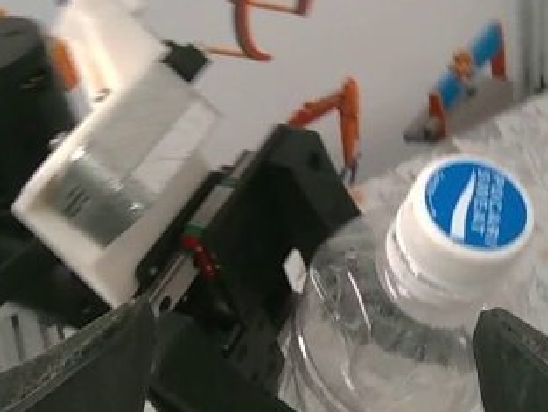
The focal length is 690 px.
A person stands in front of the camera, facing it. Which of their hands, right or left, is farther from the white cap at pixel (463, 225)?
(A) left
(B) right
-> B
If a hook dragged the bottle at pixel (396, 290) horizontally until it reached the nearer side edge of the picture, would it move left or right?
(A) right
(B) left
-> A
